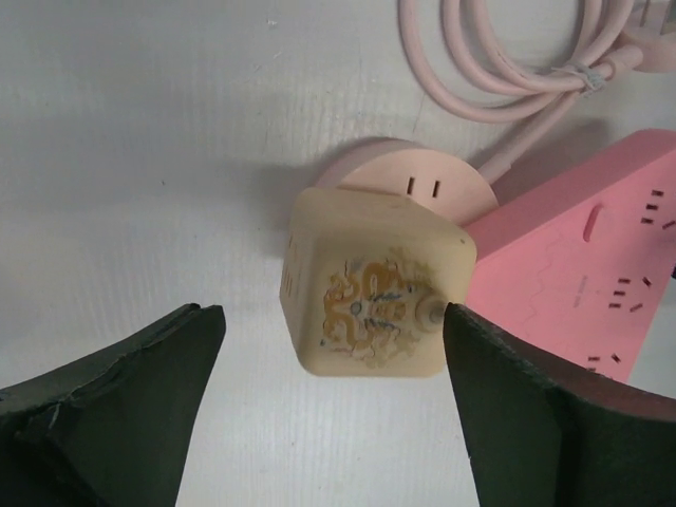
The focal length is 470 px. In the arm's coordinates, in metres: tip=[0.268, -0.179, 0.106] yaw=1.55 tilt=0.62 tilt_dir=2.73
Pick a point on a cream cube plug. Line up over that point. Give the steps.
Cream cube plug: pixel (373, 283)
Going straight down, the gripper lands at: (319, 314)
Gap right in the image ≈ 0.017 m
Gap up in the image ≈ 0.009 m
Image right, in the arm's axes = (cos(yaw), sin(yaw)) = (cos(1.55), sin(1.55)) = (0.021, 1.000)
Image up, in the arm's axes = (-sin(yaw), cos(yaw)) = (-1.000, 0.021)
Move = gap right × image right + gap up × image up = 0.017 × (0.021, 1.000) + 0.009 × (-1.000, 0.021) = (-0.009, 0.017) m
Goal = tip + move = (0.268, -0.179) + (-0.009, 0.017) = (0.259, -0.162) m
Length of the move = √((-0.009)² + 0.017²) = 0.019 m
Already lined up (within 0.02 m)? 0.019 < 0.02, so yes
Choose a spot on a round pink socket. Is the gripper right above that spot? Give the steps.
Round pink socket: pixel (415, 180)
Going straight down, the gripper lands at: (319, 314)
Gap right in the image ≈ 0.060 m
Gap up in the image ≈ 0.032 m
Image right, in the arm's axes = (cos(yaw), sin(yaw)) = (cos(1.55), sin(1.55)) = (0.021, 1.000)
Image up, in the arm's axes = (-sin(yaw), cos(yaw)) = (-1.000, 0.021)
Move = gap right × image right + gap up × image up = 0.060 × (0.021, 1.000) + 0.032 × (-1.000, 0.021) = (-0.031, 0.061) m
Goal = tip + move = (0.268, -0.179) + (-0.031, 0.061) = (0.237, -0.118) m
Length of the move = √((-0.031)² + 0.061²) = 0.068 m
Lined up (within 0.02 m)? 0.068 ≥ 0.02, so no
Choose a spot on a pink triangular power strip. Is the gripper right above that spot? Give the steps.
Pink triangular power strip: pixel (606, 265)
Going straight down, the gripper lands at: (319, 314)
Gap right in the image ≈ 0.144 m
Gap up in the image ≈ -0.005 m, after correcting for the viewing angle (in raw pixels, the point is above the landing spot)
Image right, in the arm's axes = (cos(yaw), sin(yaw)) = (cos(1.55), sin(1.55)) = (0.021, 1.000)
Image up, in the arm's axes = (-sin(yaw), cos(yaw)) = (-1.000, 0.021)
Move = gap right × image right + gap up × image up = 0.144 × (0.021, 1.000) + (-0.005) × (-1.000, 0.021) = (0.008, 0.144) m
Goal = tip + move = (0.268, -0.179) + (0.008, 0.144) = (0.276, -0.035) m
Length of the move = √(0.008² + 0.144²) = 0.144 m
Lined up (within 0.02 m)? 0.144 ≥ 0.02, so no
